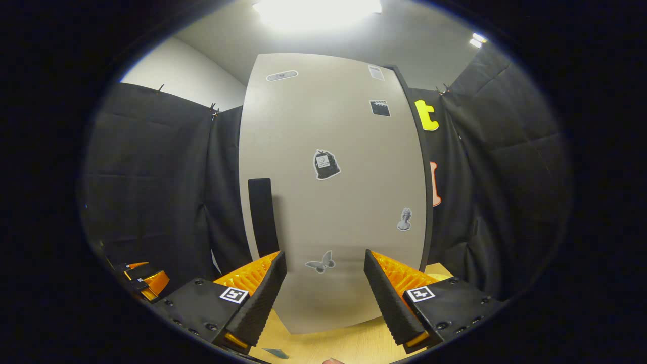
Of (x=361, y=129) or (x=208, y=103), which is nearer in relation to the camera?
(x=361, y=129)

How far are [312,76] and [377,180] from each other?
29.9cm

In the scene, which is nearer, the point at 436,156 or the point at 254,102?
the point at 254,102

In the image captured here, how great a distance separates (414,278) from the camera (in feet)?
0.28

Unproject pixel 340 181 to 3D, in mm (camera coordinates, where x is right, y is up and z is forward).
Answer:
(29, 8, 279)

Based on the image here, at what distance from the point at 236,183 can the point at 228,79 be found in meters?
2.15

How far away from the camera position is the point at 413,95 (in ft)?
2.79

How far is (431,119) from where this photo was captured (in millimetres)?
813

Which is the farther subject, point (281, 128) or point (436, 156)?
point (436, 156)

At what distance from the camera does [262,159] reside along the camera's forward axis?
0.931ft

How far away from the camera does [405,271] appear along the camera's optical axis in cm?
9.7

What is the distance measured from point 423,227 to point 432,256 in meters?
0.78

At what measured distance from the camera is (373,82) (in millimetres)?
292

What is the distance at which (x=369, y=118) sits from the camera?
285mm

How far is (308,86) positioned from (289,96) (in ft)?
0.16

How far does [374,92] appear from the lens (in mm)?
289

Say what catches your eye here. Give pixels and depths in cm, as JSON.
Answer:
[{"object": "door", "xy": [348, 201], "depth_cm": 27.8}]

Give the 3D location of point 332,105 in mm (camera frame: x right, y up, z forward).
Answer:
(17, 181, 287)
